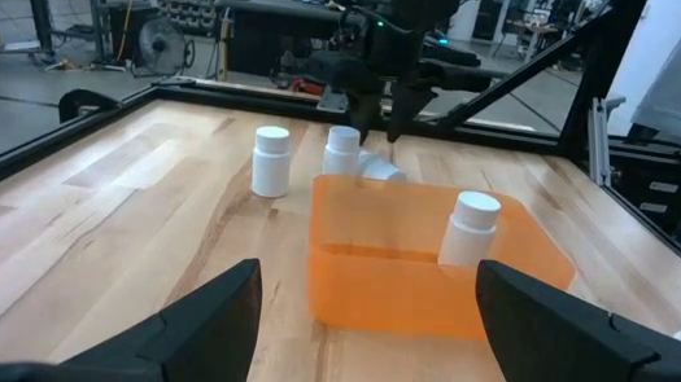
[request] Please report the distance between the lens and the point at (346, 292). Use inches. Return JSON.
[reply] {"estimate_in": 11.1}
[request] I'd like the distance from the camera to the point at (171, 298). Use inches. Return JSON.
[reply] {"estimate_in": 11.8}
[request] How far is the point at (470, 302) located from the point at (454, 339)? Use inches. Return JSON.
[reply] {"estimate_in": 1.3}
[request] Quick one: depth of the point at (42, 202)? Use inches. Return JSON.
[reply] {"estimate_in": 15.3}
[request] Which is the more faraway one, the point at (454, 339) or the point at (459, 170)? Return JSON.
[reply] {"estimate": "point at (459, 170)"}
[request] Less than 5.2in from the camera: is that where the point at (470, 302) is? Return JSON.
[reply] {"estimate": false}
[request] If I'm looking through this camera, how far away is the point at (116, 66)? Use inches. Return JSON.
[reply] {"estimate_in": 125.6}
